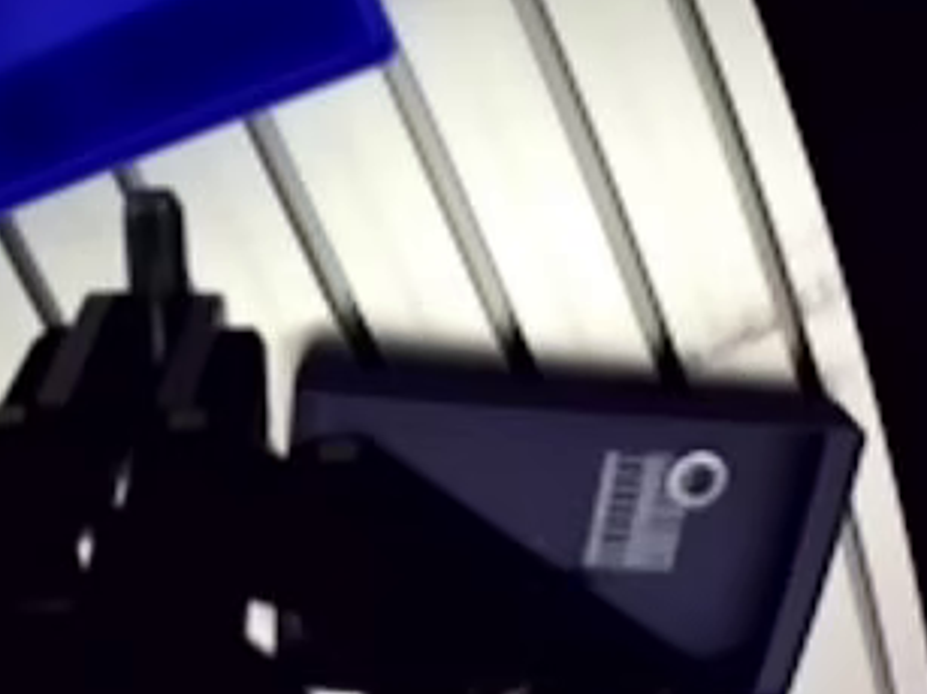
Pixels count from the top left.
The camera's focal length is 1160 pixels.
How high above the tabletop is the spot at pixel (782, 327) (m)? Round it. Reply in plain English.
Its height is 0.00 metres.
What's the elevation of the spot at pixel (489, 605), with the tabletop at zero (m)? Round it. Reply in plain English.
Its height is 0.30 metres.
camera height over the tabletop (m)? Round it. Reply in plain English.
It's 0.39 metres up.
